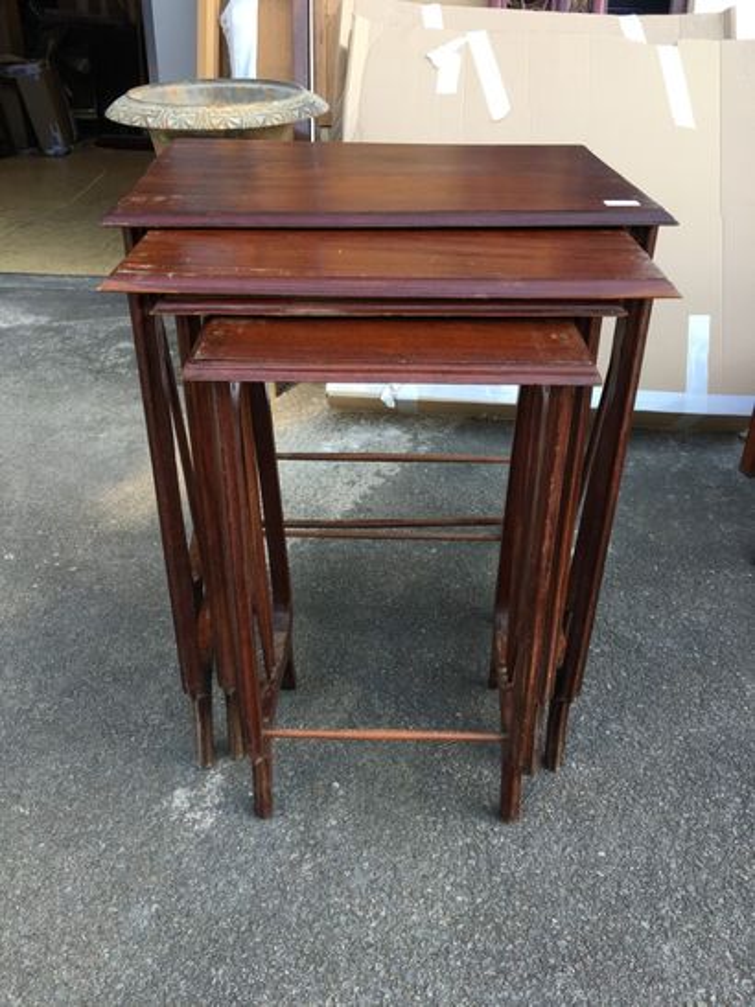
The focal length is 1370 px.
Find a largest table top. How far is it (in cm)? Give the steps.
Location: (380, 185)
Opposite edges: (137, 185), (673, 218)
Size in the image = √((673 - 137)² + (218 - 185)²) = 537 px
Physical size ≈ 52.9 cm
Distance = focal length × physical size / size in the image = 1370 × 52.9 / 537 = 135.0 cm
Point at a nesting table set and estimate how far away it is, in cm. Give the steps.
Location: (385, 323)
Opposite edges: (385, 146), (385, 737)
Size in the image = 737 - 146 = 591 px
Physical size ≈ 54.9 cm
Distance = focal length × physical size / size in the image = 1370 × 54.9 / 591 = 127.3 cm
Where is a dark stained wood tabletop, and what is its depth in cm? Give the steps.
Location: (394, 267)
Opposite edges: (118, 267), (671, 284)
Size in the image = √((671 - 118)² + (284 - 267)²) = 553 px
Physical size ≈ 48.1 cm
Distance = focal length × physical size / size in the image = 1370 × 48.1 / 553 = 119.2 cm
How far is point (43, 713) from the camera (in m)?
1.593
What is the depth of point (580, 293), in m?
1.165
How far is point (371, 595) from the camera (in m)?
1.820
